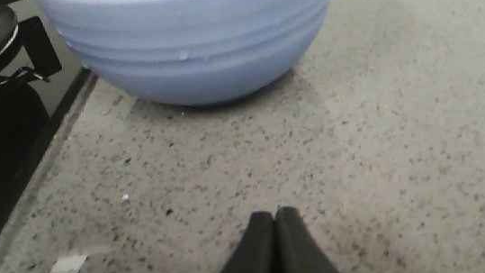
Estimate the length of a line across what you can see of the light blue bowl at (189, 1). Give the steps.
True span ≈ 12.0 cm
Edge pixels: (43, 10), (327, 10)
Span in pixels = 327 − 43 = 284 px
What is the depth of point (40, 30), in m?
0.323
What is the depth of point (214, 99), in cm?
20.5
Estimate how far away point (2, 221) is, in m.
0.176
